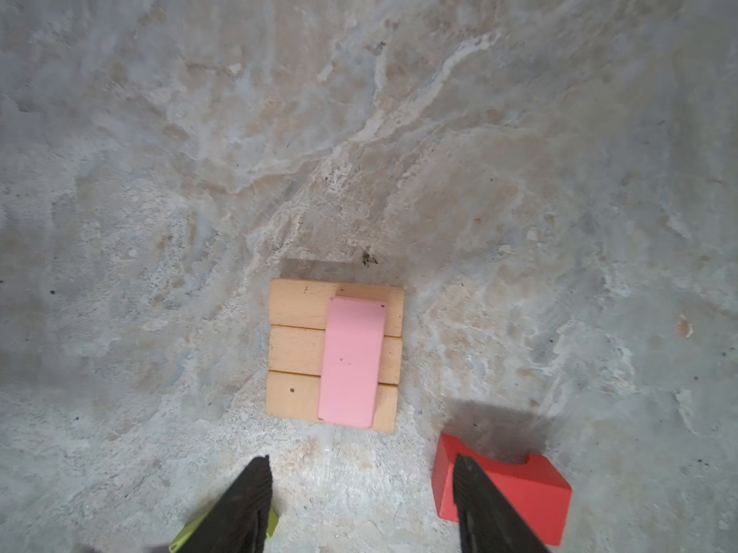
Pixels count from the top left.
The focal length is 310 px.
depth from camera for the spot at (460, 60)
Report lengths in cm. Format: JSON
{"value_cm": 17.7}

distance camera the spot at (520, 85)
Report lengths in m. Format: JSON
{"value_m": 0.175}

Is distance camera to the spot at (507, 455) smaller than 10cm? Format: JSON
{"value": false}

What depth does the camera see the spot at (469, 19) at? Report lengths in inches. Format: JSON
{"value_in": 6.9}

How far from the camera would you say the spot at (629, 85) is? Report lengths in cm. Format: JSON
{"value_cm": 17.1}

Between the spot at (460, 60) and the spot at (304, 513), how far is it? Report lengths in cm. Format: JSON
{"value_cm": 26.4}

